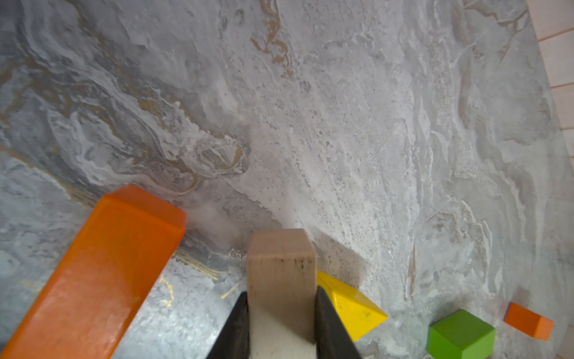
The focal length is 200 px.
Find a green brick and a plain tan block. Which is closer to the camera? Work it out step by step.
Green brick: at (461, 337), depth ≈ 19.4 cm
Plain tan block: at (282, 257), depth ≈ 8.0 cm
Compare the depths: 8.0 < 19.4
Answer: plain tan block
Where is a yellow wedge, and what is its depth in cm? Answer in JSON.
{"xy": [361, 316], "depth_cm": 12.4}
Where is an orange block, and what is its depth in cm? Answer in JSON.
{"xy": [84, 308], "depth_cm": 7.0}
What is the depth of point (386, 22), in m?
0.135
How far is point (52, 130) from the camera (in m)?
0.080
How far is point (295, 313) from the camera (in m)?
0.083
